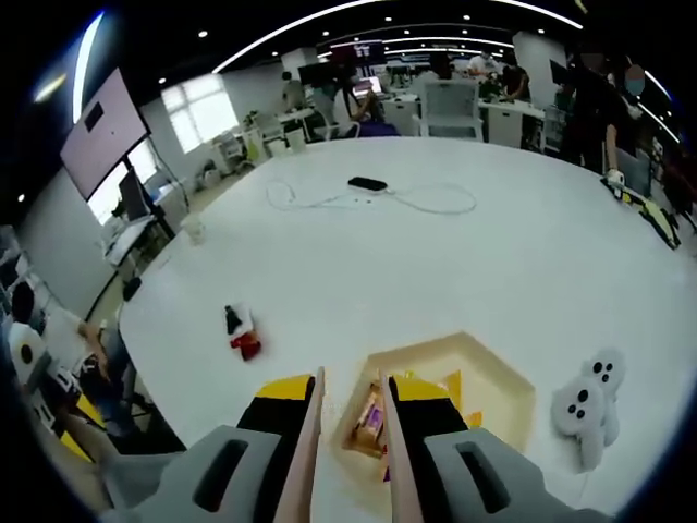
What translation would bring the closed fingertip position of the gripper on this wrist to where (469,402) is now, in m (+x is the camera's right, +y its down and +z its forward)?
(0.112, 0.084, 0.063)

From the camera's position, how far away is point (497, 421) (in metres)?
0.167

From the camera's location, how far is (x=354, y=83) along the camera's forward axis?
162.1 centimetres

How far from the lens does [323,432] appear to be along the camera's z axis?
21.3cm

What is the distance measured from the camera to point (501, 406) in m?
0.177

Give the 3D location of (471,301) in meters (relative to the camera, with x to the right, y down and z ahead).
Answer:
(0.165, 0.044, 0.292)

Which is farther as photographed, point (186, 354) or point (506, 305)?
point (186, 354)

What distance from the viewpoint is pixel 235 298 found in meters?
0.391

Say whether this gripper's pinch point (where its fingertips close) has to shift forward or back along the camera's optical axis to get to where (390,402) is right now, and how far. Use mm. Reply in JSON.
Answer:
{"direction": "back", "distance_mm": 47}

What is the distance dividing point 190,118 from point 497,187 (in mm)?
5413

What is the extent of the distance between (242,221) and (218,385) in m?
0.471

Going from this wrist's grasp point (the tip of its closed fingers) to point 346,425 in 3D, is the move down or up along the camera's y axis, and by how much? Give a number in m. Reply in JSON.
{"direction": "down", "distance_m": 0.101}

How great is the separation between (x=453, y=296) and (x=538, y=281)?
6.17 inches

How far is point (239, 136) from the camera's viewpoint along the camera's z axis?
133.16 inches

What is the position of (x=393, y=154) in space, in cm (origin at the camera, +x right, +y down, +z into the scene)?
(14.3, -40.7, 73.1)

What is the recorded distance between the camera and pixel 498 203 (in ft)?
1.430

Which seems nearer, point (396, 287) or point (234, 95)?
point (396, 287)

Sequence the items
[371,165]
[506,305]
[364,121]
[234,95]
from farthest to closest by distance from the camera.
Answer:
[234,95] → [364,121] → [371,165] → [506,305]

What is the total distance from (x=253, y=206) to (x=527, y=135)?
306.2 centimetres

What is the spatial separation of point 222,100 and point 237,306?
5.720 metres

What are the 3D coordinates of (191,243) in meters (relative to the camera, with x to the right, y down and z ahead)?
(-0.519, -0.084, 0.604)

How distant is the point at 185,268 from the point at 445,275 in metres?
0.625

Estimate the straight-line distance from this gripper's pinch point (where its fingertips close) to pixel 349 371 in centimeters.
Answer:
15.3

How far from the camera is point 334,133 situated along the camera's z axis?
6.271 ft

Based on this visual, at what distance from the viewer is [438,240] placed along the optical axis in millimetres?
389

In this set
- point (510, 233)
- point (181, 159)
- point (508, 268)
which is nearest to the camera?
point (508, 268)
